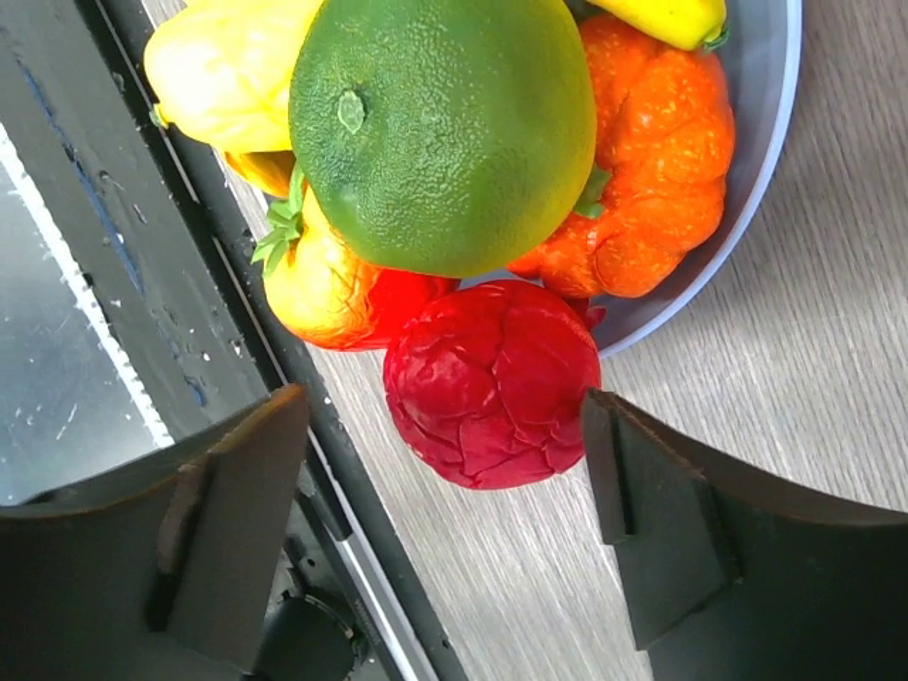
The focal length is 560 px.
The red fruit left of the gripper? no
